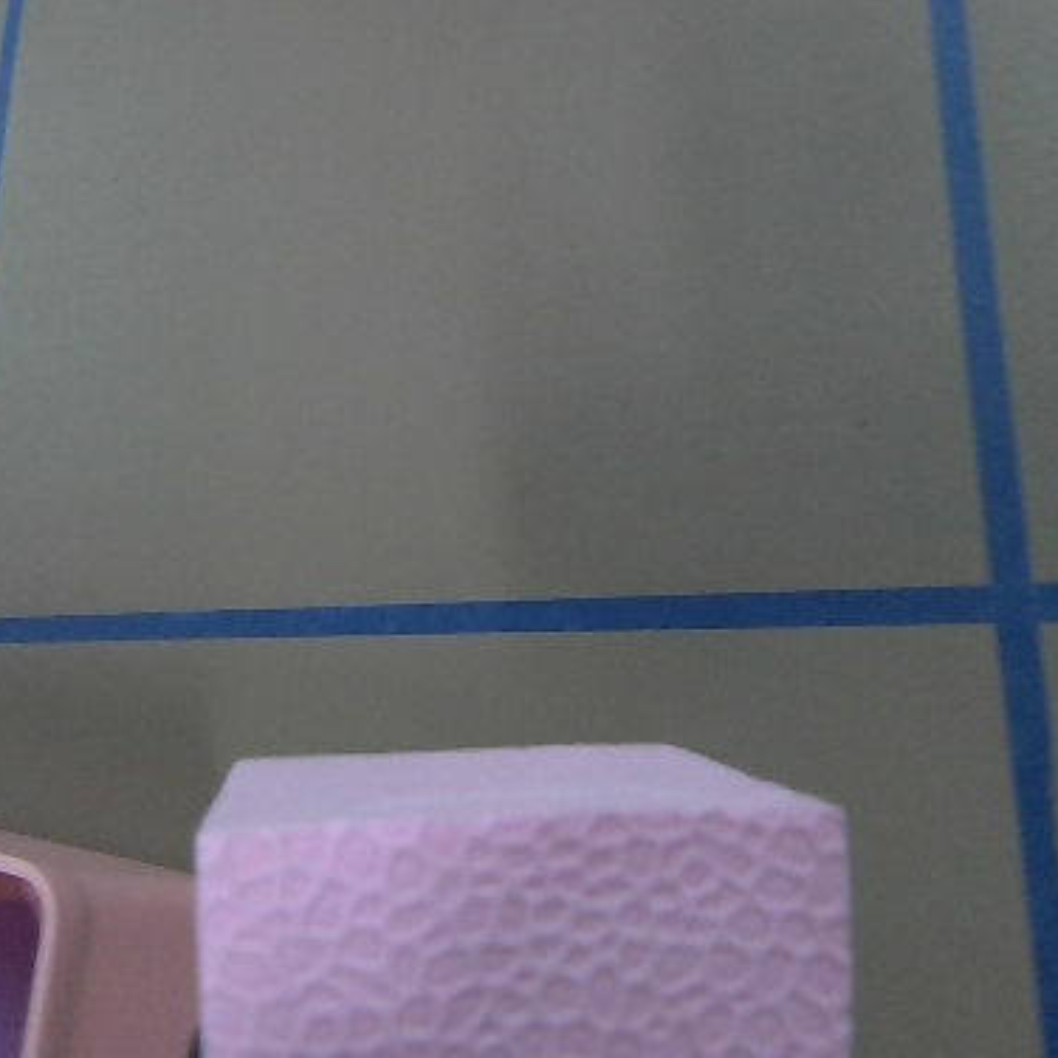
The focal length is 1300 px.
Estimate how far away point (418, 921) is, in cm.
10.3
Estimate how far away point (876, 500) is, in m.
0.361
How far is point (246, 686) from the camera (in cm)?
44.5
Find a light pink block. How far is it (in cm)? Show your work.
Location: (517, 901)
Endpoints: (198, 901), (847, 901)
Size in pixels = 847 - 198 = 649 px
True size: about 5.1 cm
Distance = focal length * true size / size in pixels = 1300 * 5.1 / 649 = 10.2 cm
